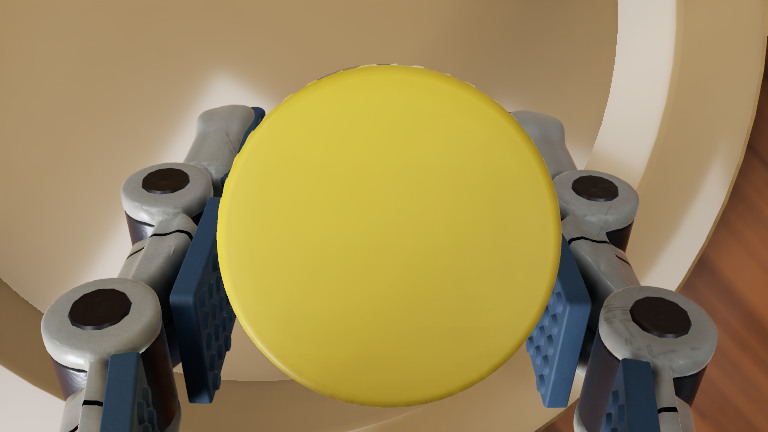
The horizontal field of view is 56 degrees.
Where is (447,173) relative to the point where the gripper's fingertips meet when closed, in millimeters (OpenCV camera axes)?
(7, -1, -74)

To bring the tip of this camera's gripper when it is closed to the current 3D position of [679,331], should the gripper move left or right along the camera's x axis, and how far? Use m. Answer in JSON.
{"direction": "right", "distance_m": 0.039}

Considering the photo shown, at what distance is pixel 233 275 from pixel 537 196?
0.029m

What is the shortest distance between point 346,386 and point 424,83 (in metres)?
0.029

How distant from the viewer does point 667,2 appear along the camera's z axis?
0.826 ft

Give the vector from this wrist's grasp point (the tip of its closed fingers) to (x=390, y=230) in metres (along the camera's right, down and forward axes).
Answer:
(0.001, 0.004, -0.074)

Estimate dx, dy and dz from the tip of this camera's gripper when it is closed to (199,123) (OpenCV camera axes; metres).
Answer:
(-0.035, -0.015, 0.000)

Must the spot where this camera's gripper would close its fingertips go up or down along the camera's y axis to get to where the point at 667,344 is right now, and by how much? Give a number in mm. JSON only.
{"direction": "down", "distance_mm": 20}

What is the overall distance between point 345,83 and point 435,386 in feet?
0.096

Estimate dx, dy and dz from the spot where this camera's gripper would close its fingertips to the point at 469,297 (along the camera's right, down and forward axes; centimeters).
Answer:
(0.9, 1.1, -7.3)

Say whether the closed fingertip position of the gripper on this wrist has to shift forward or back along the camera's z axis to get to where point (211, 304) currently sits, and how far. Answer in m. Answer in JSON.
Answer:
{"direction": "back", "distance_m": 0.032}

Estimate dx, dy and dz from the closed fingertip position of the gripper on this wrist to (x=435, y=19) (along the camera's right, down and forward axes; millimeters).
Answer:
(19, -68, 121)

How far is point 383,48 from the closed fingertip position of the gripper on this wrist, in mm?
134

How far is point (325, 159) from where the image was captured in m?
0.065

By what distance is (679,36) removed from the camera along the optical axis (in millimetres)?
251

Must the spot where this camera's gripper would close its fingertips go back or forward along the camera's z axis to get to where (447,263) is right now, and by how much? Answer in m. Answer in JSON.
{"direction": "back", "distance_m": 0.074}

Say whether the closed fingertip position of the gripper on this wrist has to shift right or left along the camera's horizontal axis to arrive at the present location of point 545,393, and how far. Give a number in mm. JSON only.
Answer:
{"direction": "right", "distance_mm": 26}

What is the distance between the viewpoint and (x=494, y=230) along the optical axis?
0.217 ft

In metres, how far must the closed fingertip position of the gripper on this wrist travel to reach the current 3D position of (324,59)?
0.134

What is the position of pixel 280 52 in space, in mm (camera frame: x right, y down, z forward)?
(-37, -59, 261)
